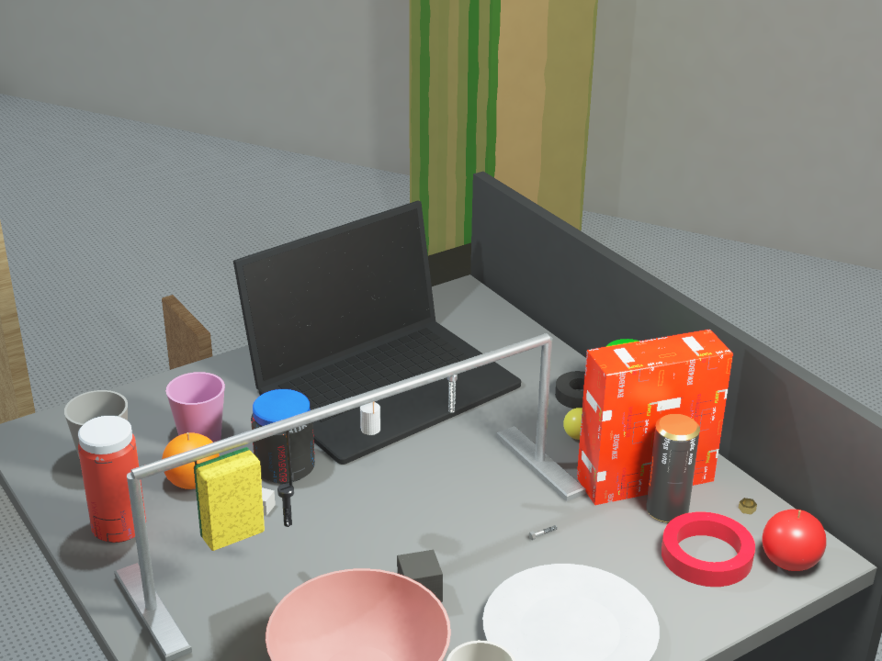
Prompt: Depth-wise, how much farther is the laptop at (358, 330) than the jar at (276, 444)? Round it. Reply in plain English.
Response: The front-to-back separation from the jar at (276, 444) back to the laptop at (358, 330) is 28 centimeters.

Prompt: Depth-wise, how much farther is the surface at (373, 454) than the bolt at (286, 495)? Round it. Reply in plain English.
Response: The front-to-back separation from the bolt at (286, 495) back to the surface at (373, 454) is 25 centimeters.

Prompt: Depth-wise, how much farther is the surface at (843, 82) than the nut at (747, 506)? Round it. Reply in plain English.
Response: The front-to-back separation from the nut at (747, 506) back to the surface at (843, 82) is 226 centimeters.

